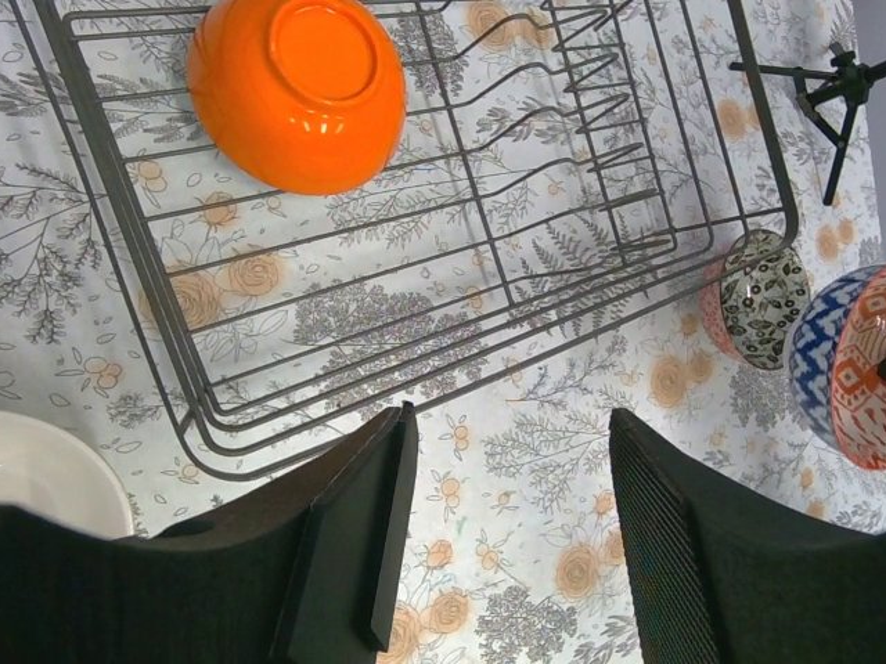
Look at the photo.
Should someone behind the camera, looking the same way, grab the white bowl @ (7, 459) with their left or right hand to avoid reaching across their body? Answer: left
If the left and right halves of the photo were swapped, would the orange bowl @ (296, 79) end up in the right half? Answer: yes
